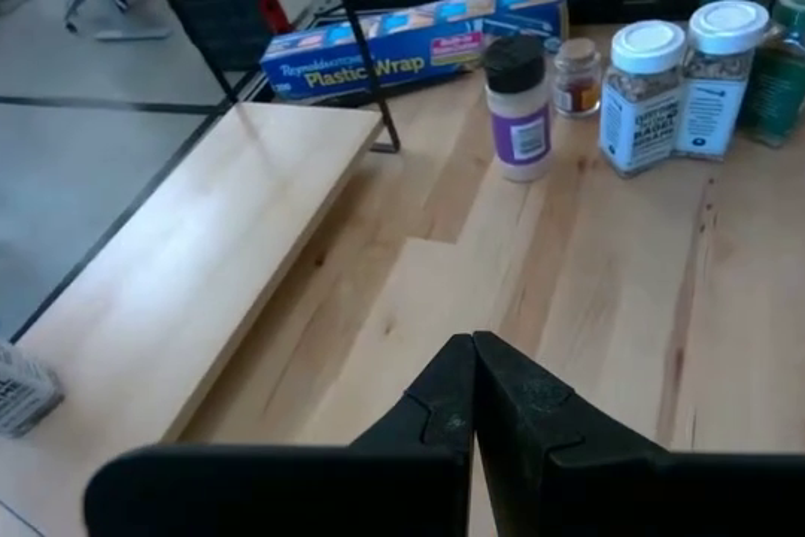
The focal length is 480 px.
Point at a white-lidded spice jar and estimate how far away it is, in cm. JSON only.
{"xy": [719, 75], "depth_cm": 32.4}
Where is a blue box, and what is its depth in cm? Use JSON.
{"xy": [430, 38], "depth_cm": 51.2}
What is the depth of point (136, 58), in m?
2.90
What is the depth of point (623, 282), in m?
0.34
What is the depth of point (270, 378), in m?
0.37
